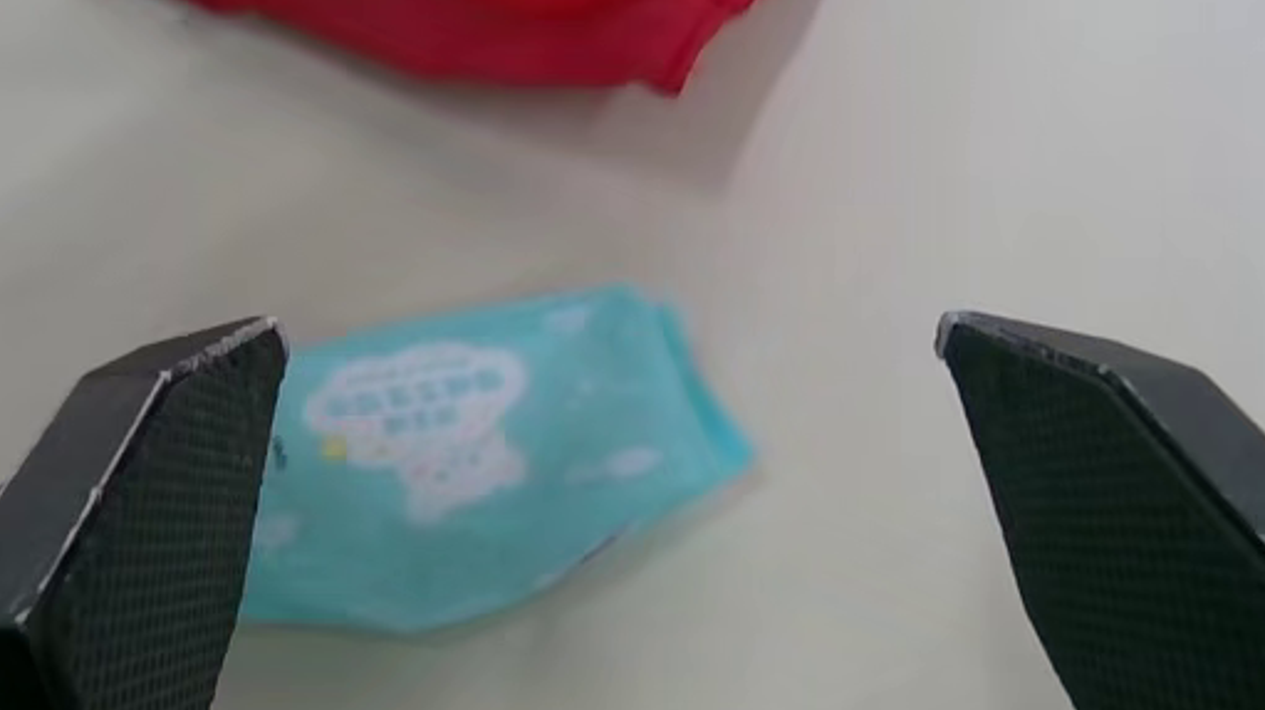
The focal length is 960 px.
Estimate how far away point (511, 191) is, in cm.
22.4
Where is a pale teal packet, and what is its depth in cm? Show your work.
Location: (469, 451)
Edges: (449, 316), (513, 603)
Size in pixels = √((513 - 449)² + (603 - 316)²) = 294 px
Actual size ≈ 5.3 cm
Distance = focal length · actual size / size in pixels = 960 · 5.3 / 294 = 17.3 cm
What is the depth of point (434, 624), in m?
0.158
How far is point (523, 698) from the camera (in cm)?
15.6
